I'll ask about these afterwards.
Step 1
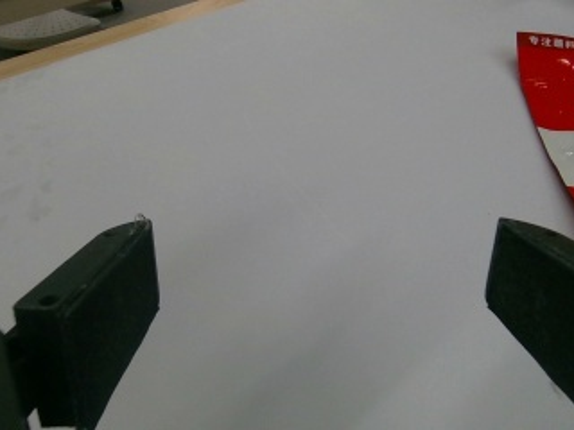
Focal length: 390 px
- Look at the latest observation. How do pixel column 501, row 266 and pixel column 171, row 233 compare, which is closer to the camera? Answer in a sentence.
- Between pixel column 501, row 266 and pixel column 171, row 233, the one more in the foreground is pixel column 501, row 266.
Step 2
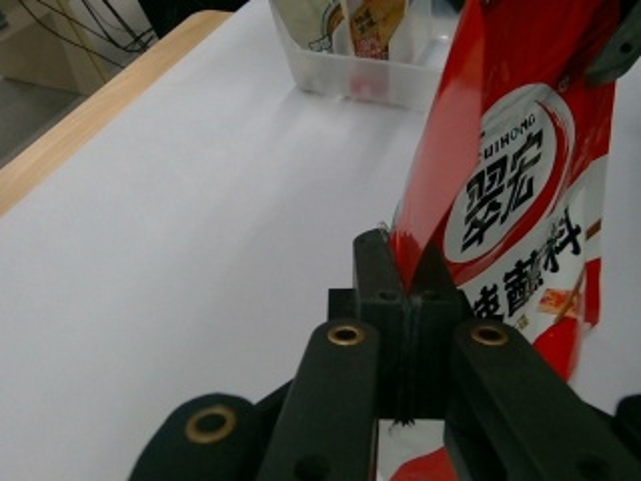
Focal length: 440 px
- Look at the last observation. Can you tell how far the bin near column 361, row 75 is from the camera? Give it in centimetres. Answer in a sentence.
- From the lens, the bin near column 361, row 75 is about 38.7 cm away.
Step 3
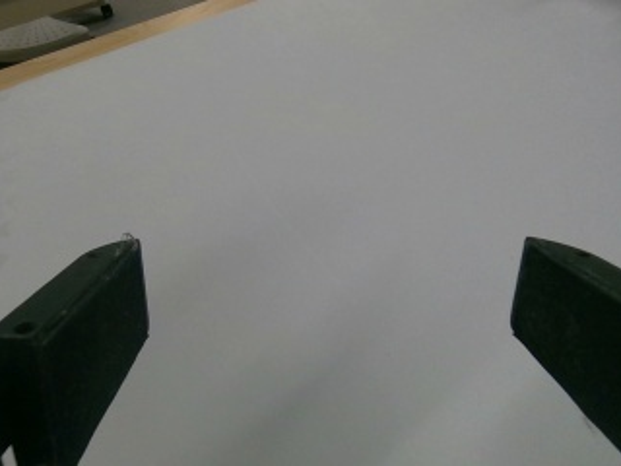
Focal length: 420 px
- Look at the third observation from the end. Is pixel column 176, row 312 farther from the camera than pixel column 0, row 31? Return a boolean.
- False
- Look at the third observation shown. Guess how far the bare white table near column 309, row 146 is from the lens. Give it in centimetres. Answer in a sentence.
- The estimated depth of the bare white table near column 309, row 146 from the camera is 25.4 cm.
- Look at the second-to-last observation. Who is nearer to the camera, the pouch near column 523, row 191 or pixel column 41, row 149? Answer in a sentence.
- Of the pouch near column 523, row 191 and pixel column 41, row 149, the lower depth value goes to the pouch near column 523, row 191.
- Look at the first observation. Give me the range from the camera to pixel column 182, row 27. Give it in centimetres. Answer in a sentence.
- The estimated depth of pixel column 182, row 27 from the camera is 37.4 cm.
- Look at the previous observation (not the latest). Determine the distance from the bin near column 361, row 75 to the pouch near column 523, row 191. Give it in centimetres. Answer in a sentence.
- Measured in 3D, the distance from the bin near column 361, row 75 to the pouch near column 523, row 191 is 26.9 cm.
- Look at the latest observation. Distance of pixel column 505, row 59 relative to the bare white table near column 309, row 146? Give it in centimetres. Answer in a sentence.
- The distance of the bare white table near column 309, row 146 from pixel column 505, row 59 is about 17.0 cm.
